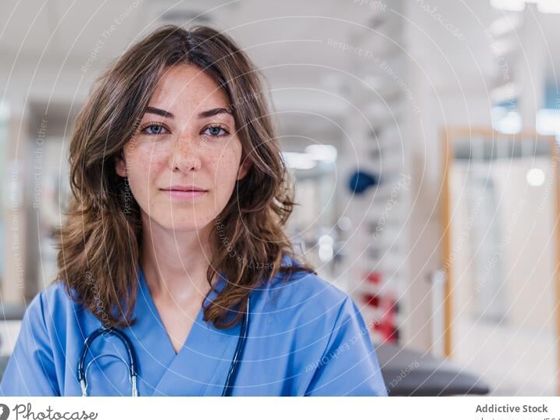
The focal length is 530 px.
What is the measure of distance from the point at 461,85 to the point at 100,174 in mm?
734

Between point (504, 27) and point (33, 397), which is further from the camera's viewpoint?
point (504, 27)

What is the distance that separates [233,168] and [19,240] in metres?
0.35

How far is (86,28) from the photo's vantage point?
0.72 metres

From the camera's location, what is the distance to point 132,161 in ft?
2.04

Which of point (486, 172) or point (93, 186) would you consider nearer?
point (93, 186)

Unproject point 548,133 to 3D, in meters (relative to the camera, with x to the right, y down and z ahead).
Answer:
(0.46, -0.13, 0.89)

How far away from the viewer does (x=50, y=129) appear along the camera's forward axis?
0.71m

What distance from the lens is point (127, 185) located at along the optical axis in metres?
0.64

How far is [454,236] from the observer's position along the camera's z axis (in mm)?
1513

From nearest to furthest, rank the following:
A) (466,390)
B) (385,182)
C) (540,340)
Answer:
(466,390), (385,182), (540,340)

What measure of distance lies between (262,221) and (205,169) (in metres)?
0.11

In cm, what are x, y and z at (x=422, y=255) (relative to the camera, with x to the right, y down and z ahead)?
(36, 11, 132)

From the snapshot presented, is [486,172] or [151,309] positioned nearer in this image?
[151,309]

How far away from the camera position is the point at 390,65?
41.3 inches

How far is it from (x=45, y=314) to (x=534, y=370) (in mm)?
1457

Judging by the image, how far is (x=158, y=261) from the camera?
674mm

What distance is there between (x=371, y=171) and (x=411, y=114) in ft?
0.56

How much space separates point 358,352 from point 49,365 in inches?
14.5

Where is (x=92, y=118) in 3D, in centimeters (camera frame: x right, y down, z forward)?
(-22, -11, 62)

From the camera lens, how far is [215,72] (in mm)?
604

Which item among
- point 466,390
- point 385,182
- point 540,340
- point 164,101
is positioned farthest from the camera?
point 540,340

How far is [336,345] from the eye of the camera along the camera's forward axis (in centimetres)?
63
